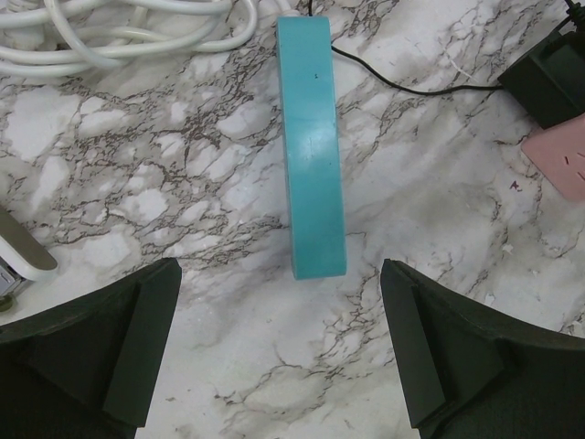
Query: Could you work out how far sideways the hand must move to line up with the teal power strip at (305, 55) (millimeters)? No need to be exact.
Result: Right: 13mm.
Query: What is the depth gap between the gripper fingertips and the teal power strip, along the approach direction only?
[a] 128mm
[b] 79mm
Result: [a]
